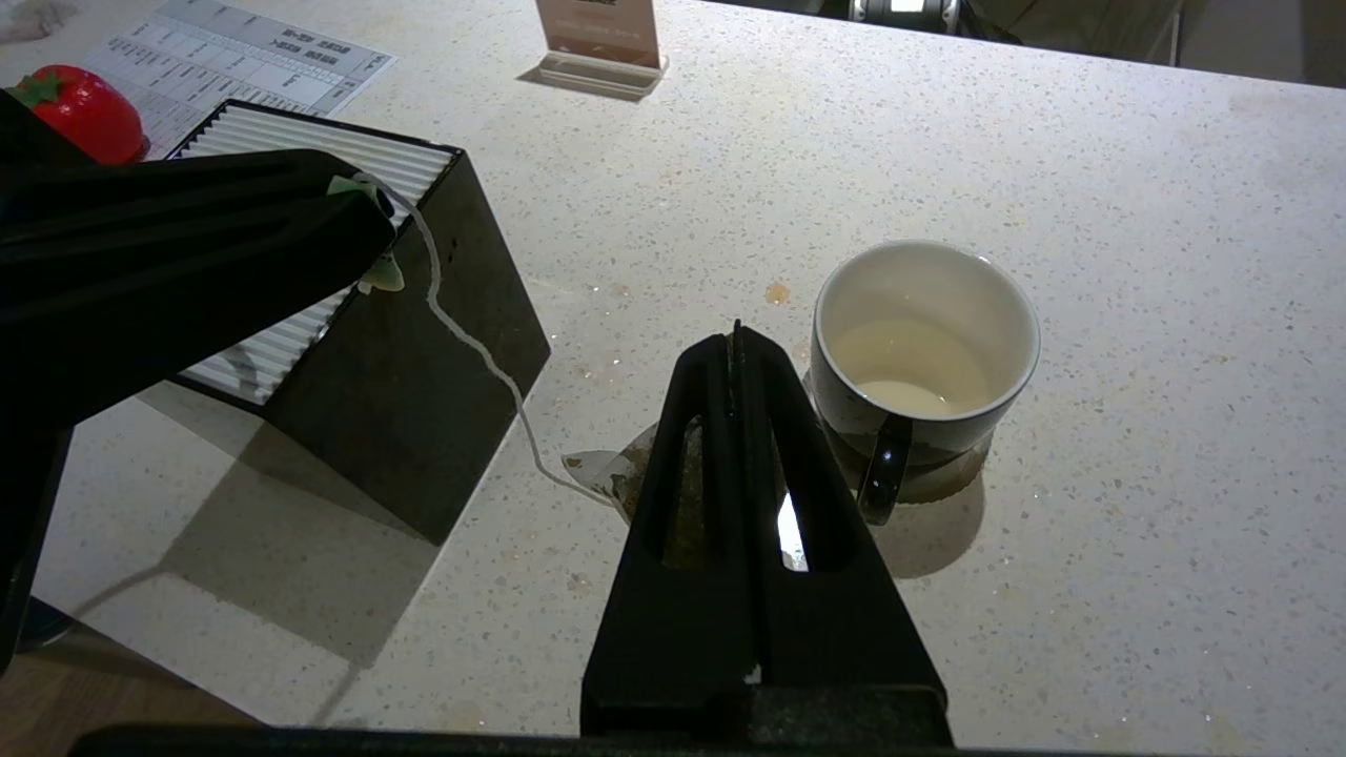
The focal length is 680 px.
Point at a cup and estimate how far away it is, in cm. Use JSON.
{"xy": [928, 340], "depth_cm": 32.9}
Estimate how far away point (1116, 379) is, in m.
0.359
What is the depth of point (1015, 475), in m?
0.337
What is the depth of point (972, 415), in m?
0.252
